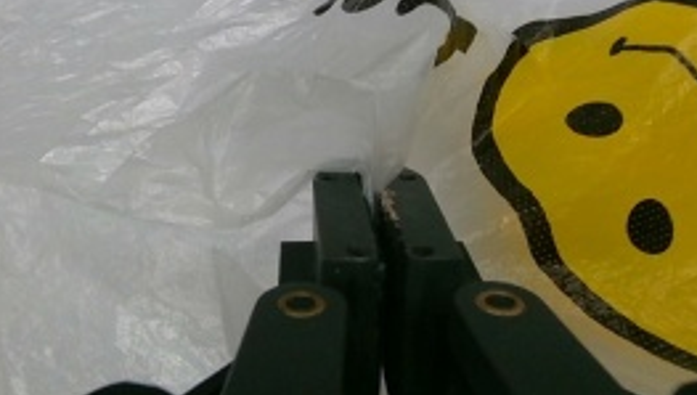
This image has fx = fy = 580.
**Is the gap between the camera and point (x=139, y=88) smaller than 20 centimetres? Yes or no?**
yes

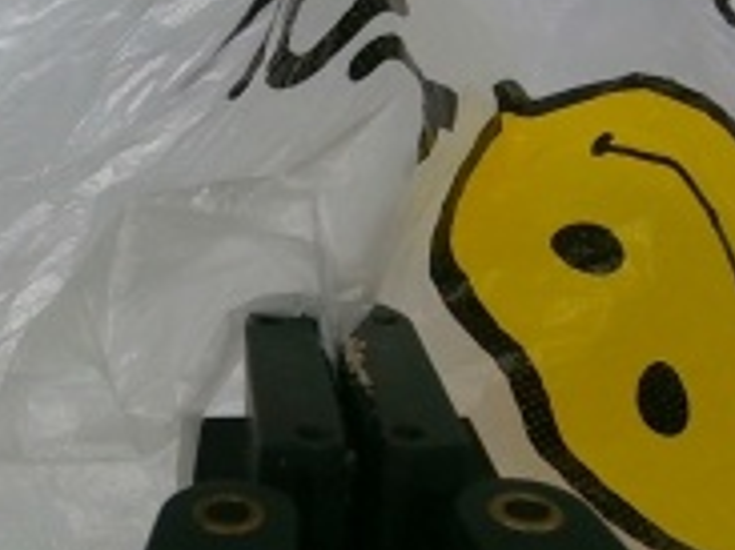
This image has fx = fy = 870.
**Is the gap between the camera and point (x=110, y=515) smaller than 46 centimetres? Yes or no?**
yes

